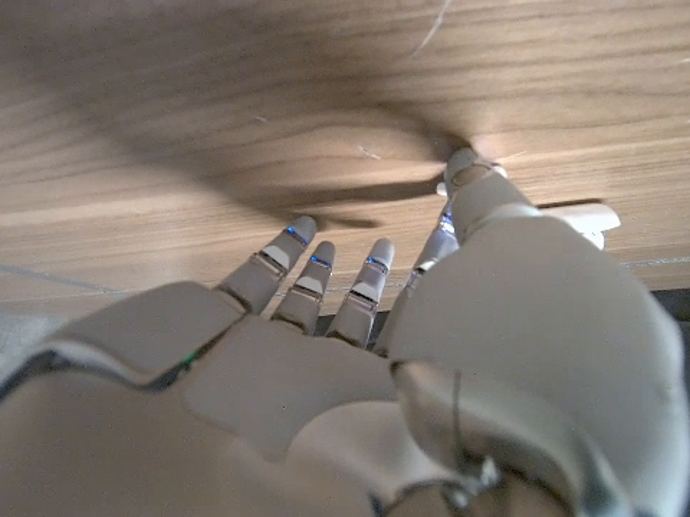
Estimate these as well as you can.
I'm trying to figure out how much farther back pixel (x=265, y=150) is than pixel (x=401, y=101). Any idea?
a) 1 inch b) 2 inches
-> a
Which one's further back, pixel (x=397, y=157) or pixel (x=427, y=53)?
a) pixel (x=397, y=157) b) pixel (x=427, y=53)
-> a
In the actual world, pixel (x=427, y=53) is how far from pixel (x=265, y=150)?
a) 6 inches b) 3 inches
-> b
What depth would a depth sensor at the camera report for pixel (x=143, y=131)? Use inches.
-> 5 inches
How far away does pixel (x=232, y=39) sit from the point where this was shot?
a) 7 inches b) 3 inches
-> b
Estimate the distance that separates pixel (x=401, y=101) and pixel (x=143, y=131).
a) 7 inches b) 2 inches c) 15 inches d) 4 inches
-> d
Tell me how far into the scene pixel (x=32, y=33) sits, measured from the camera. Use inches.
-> 3 inches
